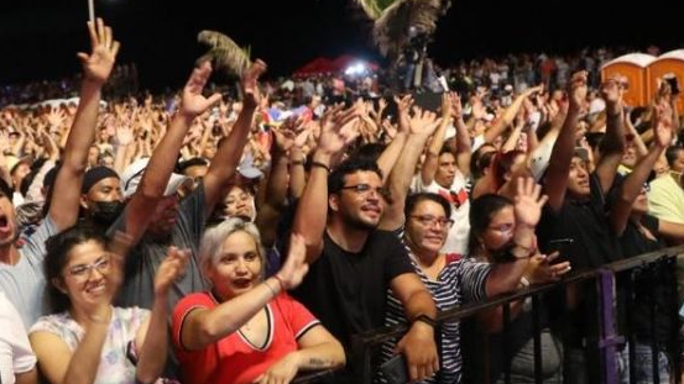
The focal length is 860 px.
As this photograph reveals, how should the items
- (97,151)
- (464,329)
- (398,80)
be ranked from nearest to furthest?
(464,329)
(97,151)
(398,80)

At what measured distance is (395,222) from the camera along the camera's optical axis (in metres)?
4.87

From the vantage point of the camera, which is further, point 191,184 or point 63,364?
point 191,184

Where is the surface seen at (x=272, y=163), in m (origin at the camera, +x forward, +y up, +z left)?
(4.96, 0.16, 0.40)

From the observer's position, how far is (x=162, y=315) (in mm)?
2804

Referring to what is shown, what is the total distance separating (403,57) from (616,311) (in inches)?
747

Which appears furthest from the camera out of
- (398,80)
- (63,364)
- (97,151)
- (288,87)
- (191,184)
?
(288,87)

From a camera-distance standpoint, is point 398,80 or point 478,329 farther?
point 398,80

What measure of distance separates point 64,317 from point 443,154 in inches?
177

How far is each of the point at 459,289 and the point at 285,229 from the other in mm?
960

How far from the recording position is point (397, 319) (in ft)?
12.3

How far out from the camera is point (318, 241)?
372cm

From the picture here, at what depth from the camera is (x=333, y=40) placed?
166 feet

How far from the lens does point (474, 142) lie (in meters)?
9.62

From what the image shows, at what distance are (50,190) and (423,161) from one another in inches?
125

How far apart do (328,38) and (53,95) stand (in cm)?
1843

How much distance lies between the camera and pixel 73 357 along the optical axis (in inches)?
110

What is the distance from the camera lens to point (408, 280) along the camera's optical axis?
11.9 ft

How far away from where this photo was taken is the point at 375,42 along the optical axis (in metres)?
23.0

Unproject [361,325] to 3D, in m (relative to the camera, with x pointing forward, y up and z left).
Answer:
(3.64, -0.56, -0.08)

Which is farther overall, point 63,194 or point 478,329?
point 63,194

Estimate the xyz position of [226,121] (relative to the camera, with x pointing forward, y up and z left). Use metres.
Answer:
(13.73, 1.14, 1.85)

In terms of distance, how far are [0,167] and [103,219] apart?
136 inches
